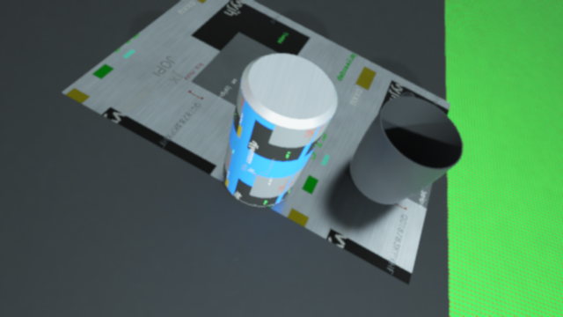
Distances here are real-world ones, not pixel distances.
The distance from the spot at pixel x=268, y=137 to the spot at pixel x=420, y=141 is 19.5 cm.
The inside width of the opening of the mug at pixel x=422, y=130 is 7.6 cm.
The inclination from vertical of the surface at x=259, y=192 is 0°.
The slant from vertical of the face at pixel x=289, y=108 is 90°.
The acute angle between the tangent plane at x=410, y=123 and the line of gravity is 2°.
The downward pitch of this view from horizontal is 54°.
